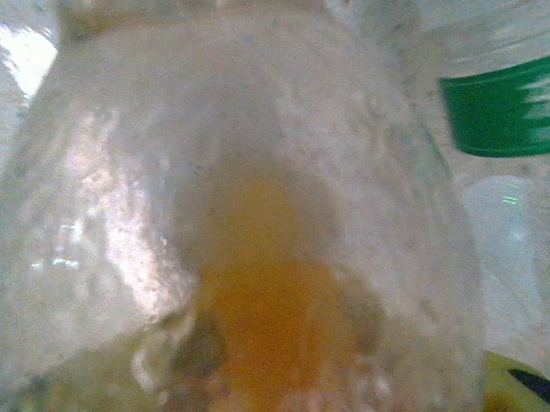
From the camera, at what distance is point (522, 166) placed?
0.114 meters

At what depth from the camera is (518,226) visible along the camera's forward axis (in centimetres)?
12.3

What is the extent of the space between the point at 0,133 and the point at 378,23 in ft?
0.353

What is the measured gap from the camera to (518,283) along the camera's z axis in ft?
0.436

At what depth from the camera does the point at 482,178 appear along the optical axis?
113mm

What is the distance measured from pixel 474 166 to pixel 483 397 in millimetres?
80

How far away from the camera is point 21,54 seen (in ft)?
0.278

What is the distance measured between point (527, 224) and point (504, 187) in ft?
0.067

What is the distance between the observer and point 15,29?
0.082 meters

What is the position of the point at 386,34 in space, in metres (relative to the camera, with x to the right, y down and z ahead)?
(0.031, -0.049, 0.093)

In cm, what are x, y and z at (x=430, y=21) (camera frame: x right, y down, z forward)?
(4.3, -5.3, 9.4)

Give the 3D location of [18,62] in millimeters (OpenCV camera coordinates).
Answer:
(-66, -38, 85)

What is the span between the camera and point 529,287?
0.134 meters

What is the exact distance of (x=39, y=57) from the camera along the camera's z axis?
0.287 feet

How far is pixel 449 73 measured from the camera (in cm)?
9.9

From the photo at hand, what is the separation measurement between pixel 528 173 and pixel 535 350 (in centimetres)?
8.7
